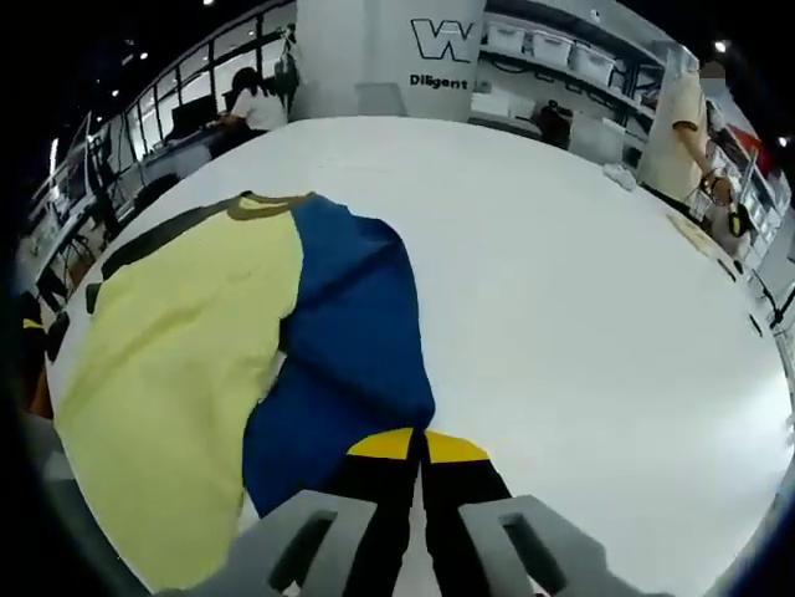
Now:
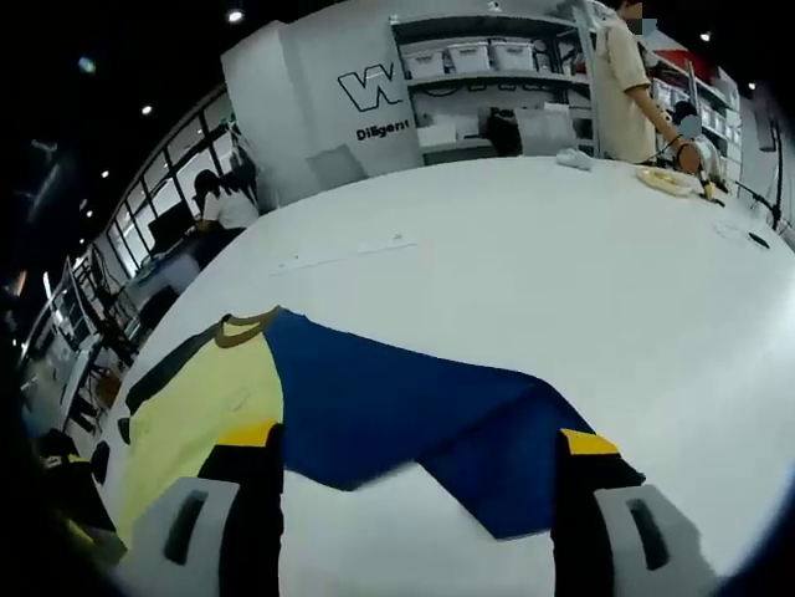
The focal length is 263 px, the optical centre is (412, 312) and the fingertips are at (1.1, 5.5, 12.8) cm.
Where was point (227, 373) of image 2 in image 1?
[236, 245]
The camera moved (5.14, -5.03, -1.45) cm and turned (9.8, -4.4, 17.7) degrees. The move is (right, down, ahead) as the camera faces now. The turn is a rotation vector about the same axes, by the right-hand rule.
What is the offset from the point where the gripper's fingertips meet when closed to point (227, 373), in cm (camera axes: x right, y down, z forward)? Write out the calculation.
Same point in image 1: (236, 245)
Lens distortion: too large to triangulate
Estimated depth ~ 25.4 cm
Right of the camera ~ -22.3 cm
Down from the camera ~ 7.4 cm
From the fingertips = (right, down, depth) - fingertips = (-22.3, 7.4, 25.4) - (1.1, 5.5, 12.8) = (-23.4, 1.9, 12.6) cm
Between the fingers? no
